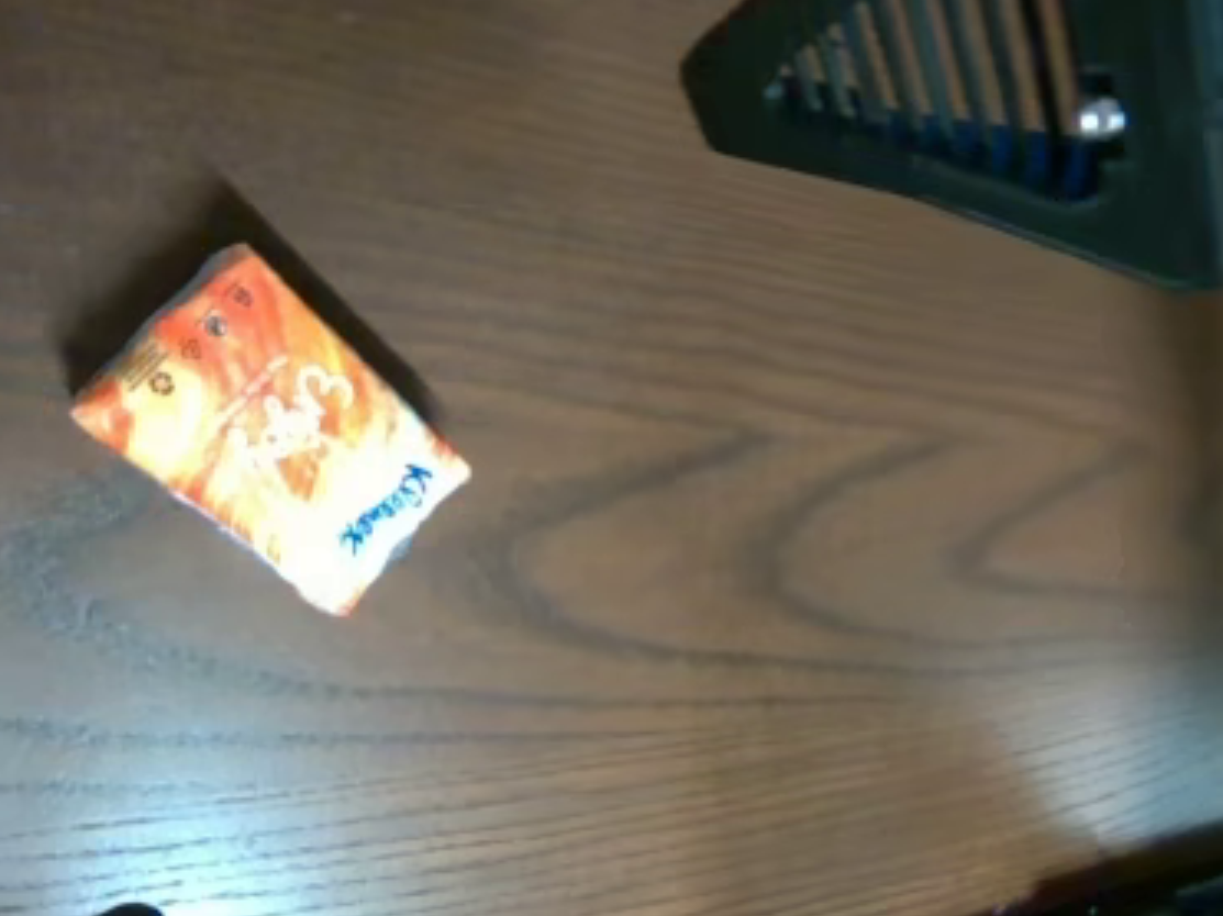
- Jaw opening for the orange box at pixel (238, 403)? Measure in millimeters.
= 48
